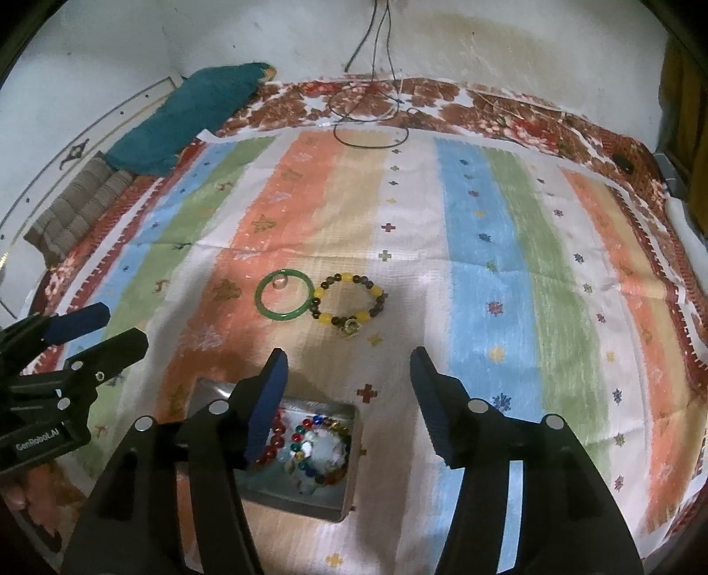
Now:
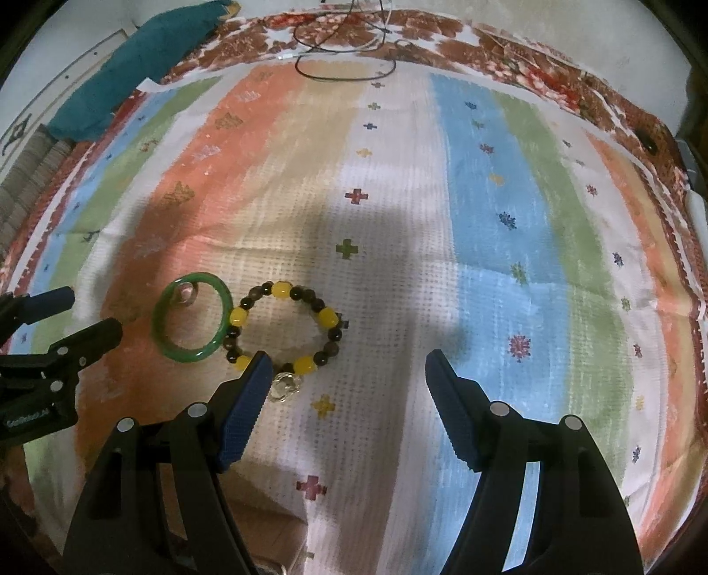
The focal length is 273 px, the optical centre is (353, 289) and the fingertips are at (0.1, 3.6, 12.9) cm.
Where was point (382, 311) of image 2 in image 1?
[407, 287]
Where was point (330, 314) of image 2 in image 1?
[377, 289]
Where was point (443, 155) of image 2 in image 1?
[442, 199]
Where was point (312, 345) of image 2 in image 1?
[367, 306]
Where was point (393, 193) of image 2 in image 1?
[411, 225]
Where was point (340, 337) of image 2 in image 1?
[383, 301]
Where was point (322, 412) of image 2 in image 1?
[374, 343]
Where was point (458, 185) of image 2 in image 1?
[451, 217]
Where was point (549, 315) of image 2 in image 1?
[515, 288]
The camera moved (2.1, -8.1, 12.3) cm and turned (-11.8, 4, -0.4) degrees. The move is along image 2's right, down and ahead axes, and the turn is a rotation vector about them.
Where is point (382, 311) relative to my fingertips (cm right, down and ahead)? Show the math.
Same point in image 1: (407, 287)
Lens distortion: small
With the camera's turn undone = (407, 287) rotated by (11.8, -4, 0.4) degrees = (389, 231)
Shift in y = 231 - 311 = -80 px
Pixels from centre = 231 - 289 = -58 px
Depth = (focal length * move down - pixels from centre * move ahead) / shift = (273 * (-8.1) - (-58) * 12.3) / (-80) = (-2211.3 - (-713.4)) / (-80) = -1497.9 / (-80) = 18.7 cm
Right of the camera = (x - centre x) * depth / focal length = (382 - 353) * 18.7 / 273 = 2.0 cm
Down from the camera = (y - centre y) * depth / focal length = (311 - 289) * 18.7 / 273 = 1.5 cm
From the fingertips = (right, down, depth) - fingertips = (2.0, 1.5, 18.7) - (0.1, 3.6, 12.9) = (1.9, -2.1, 5.8) cm
Would the fingertips close on that exact spot? no
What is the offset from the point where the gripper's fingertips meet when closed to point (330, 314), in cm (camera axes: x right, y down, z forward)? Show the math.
Same point in image 1: (377, 289)
Lens distortion: small
With the camera's turn undone = (377, 289) rotated by (11.8, -4, 0.4) degrees = (358, 232)
Shift in y = 232 - 314 = -82 px
Pixels from centre = 232 - 289 = -57 px
Depth = (focal length * move down - pixels from centre * move ahead) / shift = (273 * (-8.1) - (-57) * 12.3) / (-82) = (-2211.3 - (-701.1)) / (-82) = -1510.2 / (-82) = 18.4 cm
Right of the camera = (x - centre x) * depth / focal length = (330 - 353) * 18.4 / 273 = -1.6 cm
Down from the camera = (y - centre y) * depth / focal length = (314 - 289) * 18.4 / 273 = 1.7 cm
From the fingertips = (right, down, depth) - fingertips = (-1.6, 1.7, 18.4) - (0.1, 3.6, 12.9) = (-1.7, -1.9, 5.5) cm
Would the fingertips close on that exact spot? no
